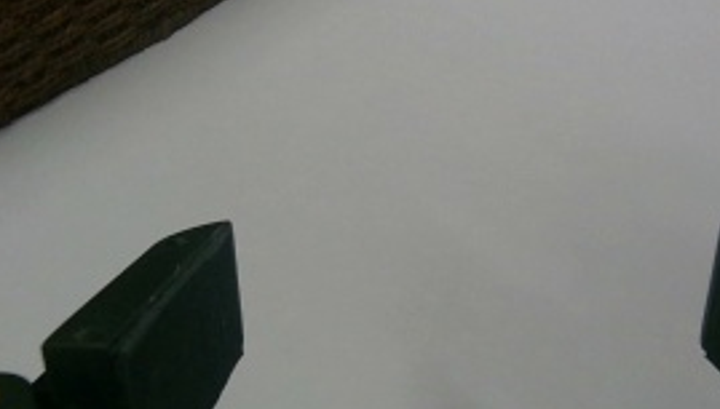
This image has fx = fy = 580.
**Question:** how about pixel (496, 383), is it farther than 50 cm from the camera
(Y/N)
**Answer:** N

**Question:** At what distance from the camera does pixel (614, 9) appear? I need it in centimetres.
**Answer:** 29.4 cm

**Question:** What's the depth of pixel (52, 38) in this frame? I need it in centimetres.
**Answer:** 33.2 cm

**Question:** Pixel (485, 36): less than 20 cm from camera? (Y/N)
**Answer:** N

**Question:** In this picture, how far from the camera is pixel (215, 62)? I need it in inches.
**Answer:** 13.4 in

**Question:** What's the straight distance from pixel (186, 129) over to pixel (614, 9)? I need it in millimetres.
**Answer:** 230 mm

